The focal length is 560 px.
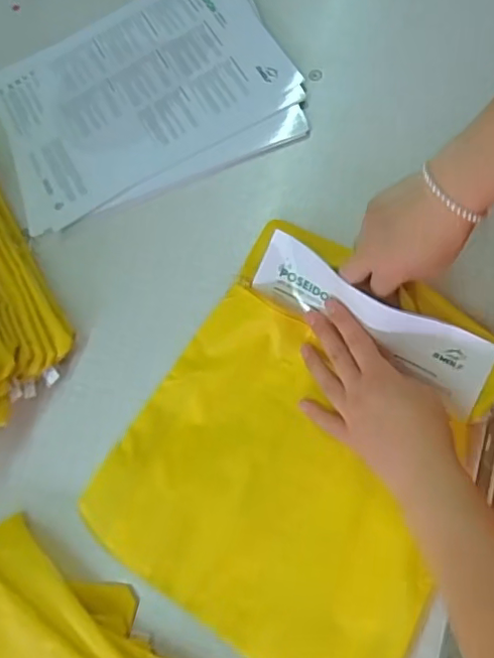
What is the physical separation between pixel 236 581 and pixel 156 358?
0.19 meters

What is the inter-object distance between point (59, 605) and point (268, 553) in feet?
0.52

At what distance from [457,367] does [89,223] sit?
14.31 inches

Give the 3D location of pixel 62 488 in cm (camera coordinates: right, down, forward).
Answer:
(-14.5, 12.1, 52.4)

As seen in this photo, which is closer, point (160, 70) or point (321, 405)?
point (321, 405)

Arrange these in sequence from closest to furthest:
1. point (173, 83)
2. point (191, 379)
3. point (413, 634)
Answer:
point (413, 634)
point (191, 379)
point (173, 83)

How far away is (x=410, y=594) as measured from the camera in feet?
1.47

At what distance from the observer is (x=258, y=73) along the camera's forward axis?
54.1 cm

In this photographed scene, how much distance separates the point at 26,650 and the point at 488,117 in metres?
0.50

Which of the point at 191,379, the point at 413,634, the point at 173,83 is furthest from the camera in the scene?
the point at 173,83

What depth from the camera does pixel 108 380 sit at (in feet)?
1.76

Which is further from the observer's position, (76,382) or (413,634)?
(76,382)

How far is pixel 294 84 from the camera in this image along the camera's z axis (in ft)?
1.75

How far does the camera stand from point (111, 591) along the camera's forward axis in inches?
19.69

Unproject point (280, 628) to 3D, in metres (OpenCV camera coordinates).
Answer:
(0.029, 0.207, 0.455)

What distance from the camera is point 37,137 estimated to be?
0.59 meters

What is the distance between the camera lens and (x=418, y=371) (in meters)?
0.45

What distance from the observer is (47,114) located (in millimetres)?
591

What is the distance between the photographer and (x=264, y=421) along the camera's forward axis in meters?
0.49

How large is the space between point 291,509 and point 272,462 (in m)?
0.04

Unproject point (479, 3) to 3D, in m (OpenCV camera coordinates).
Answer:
(0.248, -0.349, 0.523)

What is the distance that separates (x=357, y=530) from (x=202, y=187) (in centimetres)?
32.7
